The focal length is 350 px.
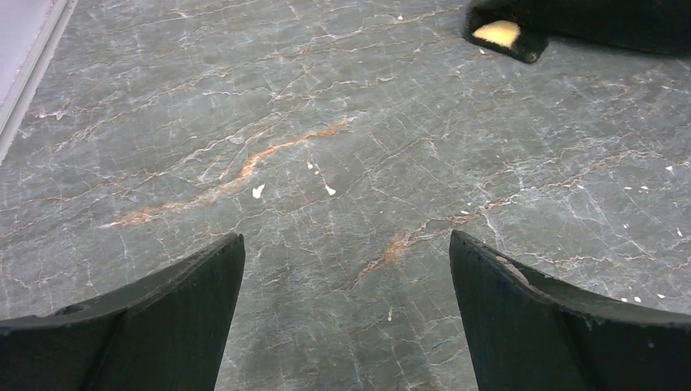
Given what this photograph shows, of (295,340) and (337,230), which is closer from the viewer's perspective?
(295,340)

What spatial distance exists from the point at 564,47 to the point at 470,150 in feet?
0.459

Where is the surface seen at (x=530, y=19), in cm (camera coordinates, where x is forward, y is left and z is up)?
(28.0, -14.4, 14.2)

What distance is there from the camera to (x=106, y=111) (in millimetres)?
268

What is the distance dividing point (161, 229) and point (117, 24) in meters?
0.224

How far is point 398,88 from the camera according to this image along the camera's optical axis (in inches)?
10.68

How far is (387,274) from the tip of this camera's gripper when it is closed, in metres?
0.063

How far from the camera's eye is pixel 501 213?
0.716 ft

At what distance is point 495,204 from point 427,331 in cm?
9.1

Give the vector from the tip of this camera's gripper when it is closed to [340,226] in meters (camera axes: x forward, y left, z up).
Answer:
(0.068, 0.005, 0.000)

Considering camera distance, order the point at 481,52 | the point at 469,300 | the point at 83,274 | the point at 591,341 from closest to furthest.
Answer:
the point at 591,341, the point at 469,300, the point at 83,274, the point at 481,52

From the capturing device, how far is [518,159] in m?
0.237

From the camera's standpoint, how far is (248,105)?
10.51 inches

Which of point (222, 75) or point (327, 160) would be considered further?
point (222, 75)

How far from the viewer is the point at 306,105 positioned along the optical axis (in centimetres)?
26.5

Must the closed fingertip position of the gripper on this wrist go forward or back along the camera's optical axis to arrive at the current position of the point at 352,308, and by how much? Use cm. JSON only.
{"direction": "forward", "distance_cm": 4.4}

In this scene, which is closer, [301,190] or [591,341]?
[591,341]

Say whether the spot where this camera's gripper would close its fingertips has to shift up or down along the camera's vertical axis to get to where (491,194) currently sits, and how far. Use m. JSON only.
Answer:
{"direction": "up", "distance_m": 0.020}

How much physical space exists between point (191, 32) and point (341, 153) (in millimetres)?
189

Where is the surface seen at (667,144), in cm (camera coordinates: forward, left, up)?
(24.0, -21.8, 3.6)

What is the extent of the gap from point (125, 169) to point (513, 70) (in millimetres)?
298

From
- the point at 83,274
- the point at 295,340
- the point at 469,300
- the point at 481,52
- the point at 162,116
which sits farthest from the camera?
the point at 481,52

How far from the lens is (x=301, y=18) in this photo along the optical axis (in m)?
0.315

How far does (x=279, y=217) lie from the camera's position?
0.221 metres

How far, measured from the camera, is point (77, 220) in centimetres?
22.4

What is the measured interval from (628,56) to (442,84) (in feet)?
0.513

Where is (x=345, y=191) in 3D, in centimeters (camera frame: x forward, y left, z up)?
(22.8, 0.4, 0.3)
